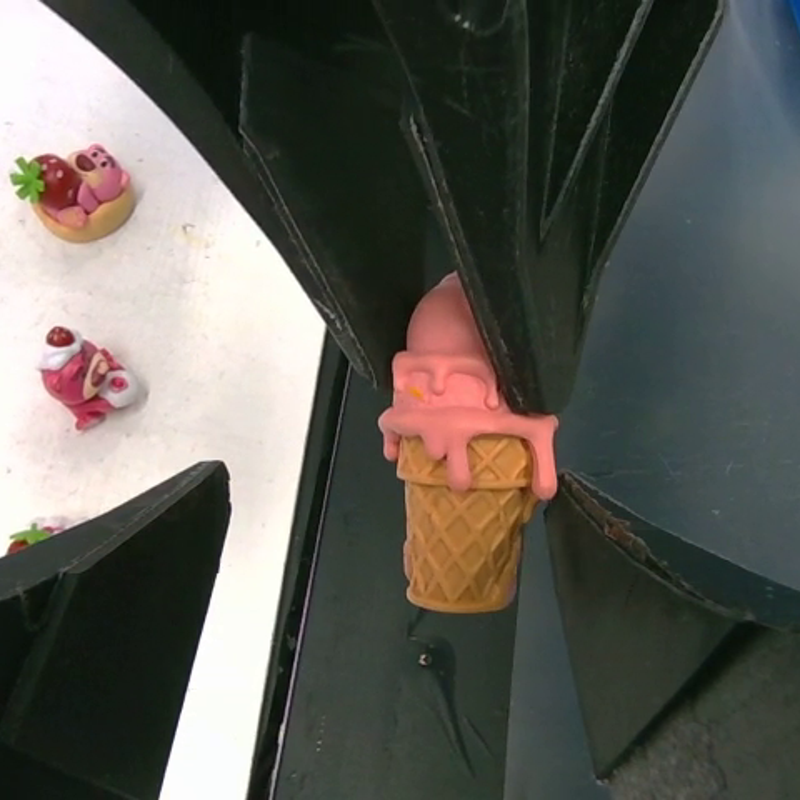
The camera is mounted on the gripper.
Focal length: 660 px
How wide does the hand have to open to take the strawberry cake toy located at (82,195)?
60 millimeters

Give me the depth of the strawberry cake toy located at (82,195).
402 millimeters

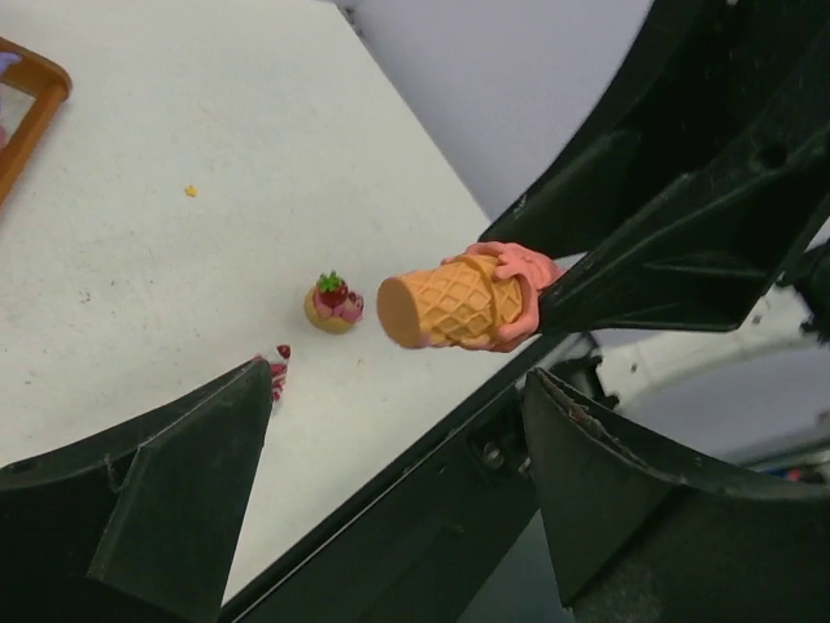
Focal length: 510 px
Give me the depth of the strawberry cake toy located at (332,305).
532 millimeters

